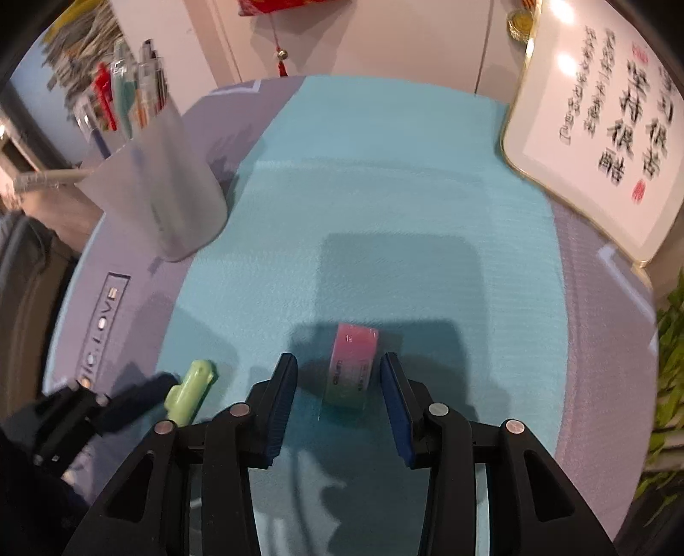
<question>Depth check: is point 289,423 in front of point 374,295 from the camera's point of view?
[A] No
[B] Yes</question>
<answer>B</answer>
<question>Farther one, point 531,145 or point 140,413?
[A] point 531,145
[B] point 140,413</question>
<answer>A</answer>
<question>Is point 421,499 in front of point 532,248, as seen from the camera?
[A] Yes
[B] No</question>
<answer>A</answer>
<question>depth of point 373,254
[A] 149 mm
[B] 73 mm
[C] 308 mm</question>
<answer>A</answer>
<question>Quick check: how far is point 532,248 from point 531,145?
[A] 91 mm
[B] 56 mm
[C] 147 mm</question>
<answer>A</answer>
<question>Distance of point 374,295 relative to point 289,423?
[A] 80 mm
[B] 145 mm</question>
<answer>A</answer>
<question>Quick check: how far is point 140,413 from point 421,499?
[A] 159 mm
[B] 75 mm</question>
<answer>A</answer>
